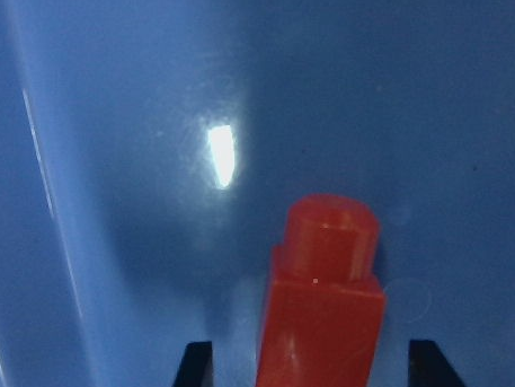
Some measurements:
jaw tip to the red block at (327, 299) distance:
3.0 cm.
